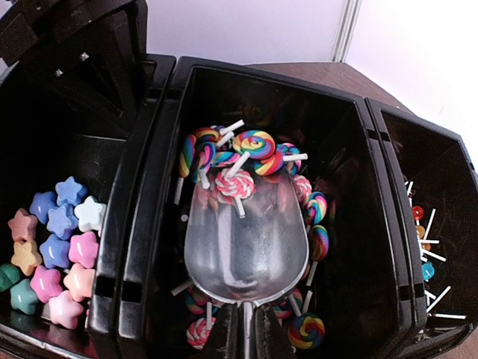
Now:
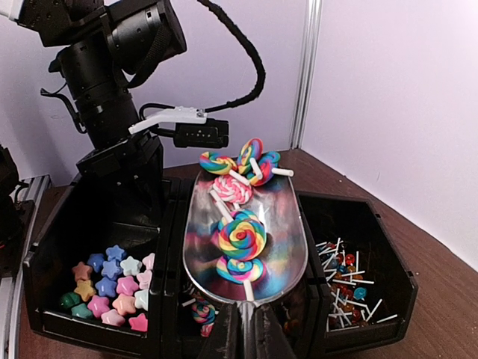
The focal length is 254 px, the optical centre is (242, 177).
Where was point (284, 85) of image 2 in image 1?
out of view
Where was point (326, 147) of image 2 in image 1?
[379, 64]
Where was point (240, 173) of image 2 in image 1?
moved
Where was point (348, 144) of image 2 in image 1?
[408, 64]
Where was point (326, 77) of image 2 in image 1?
out of view
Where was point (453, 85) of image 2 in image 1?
out of view
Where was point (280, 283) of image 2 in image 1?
moved
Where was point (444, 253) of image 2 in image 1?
out of view
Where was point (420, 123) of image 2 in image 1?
out of view
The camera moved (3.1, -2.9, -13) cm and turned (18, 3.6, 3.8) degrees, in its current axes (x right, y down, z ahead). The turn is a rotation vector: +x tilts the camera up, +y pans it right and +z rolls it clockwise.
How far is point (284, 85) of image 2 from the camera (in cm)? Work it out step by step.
Match in image 1: out of view, so can't triangulate
Depth by eye ≈ 70.7 cm
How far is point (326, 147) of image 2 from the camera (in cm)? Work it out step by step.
Match in image 1: (379, 64)
Lens distortion: too large to triangulate
Depth by eye ≈ 70.3 cm
